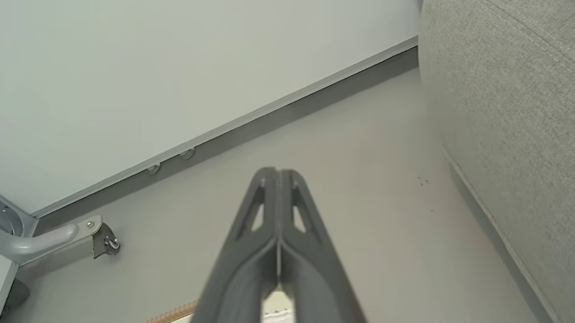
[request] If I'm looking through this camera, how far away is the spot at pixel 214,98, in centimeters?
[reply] I'd estimate 74.4 centimeters.
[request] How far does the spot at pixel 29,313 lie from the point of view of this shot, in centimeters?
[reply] It's roughly 79.3 centimeters from the lens.
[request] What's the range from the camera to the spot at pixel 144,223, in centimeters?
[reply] Approximately 82.0 centimeters.
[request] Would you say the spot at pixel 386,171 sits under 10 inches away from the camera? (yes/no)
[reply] no
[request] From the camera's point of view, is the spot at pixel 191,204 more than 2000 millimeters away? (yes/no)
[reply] no
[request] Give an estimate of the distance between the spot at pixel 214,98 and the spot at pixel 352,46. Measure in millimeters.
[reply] The distance is about 268 millimeters.
